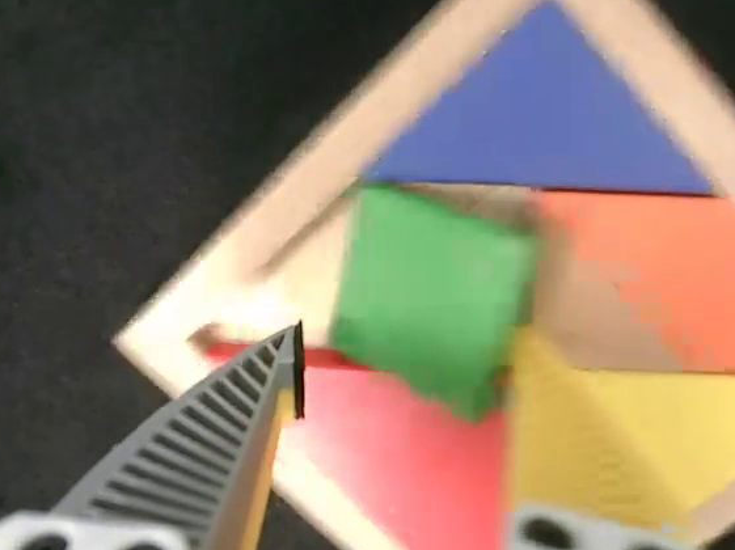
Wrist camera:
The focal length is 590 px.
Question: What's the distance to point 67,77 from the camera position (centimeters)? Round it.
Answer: 11 cm

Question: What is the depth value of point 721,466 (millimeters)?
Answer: 140 mm

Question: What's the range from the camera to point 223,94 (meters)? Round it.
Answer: 0.12 m

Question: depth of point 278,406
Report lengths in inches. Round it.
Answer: 4 in

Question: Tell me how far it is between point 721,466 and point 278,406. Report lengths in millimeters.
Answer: 101 mm

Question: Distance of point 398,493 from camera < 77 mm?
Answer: nope

